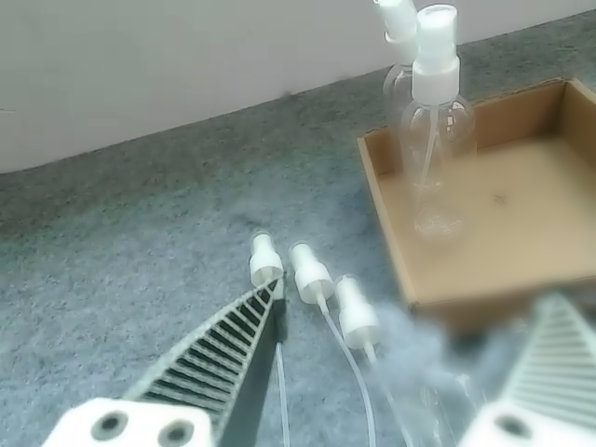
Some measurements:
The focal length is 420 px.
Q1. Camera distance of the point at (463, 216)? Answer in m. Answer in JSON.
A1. {"answer_m": 0.279}

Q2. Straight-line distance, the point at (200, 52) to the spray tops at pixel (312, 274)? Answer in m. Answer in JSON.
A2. {"answer_m": 0.284}

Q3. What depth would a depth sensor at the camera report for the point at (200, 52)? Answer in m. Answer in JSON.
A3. {"answer_m": 0.427}

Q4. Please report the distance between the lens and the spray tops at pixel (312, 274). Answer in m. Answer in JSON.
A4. {"answer_m": 0.260}

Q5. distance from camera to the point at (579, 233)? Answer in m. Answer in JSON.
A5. {"answer_m": 0.250}

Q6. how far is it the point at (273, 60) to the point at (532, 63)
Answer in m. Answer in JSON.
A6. {"answer_m": 0.244}

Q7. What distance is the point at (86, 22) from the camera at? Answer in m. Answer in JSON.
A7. {"answer_m": 0.402}

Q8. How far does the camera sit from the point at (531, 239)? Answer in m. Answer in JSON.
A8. {"answer_m": 0.256}

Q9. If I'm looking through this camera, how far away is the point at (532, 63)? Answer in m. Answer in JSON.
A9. {"answer_m": 0.379}

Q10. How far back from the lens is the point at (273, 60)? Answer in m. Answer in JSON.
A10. {"answer_m": 0.435}

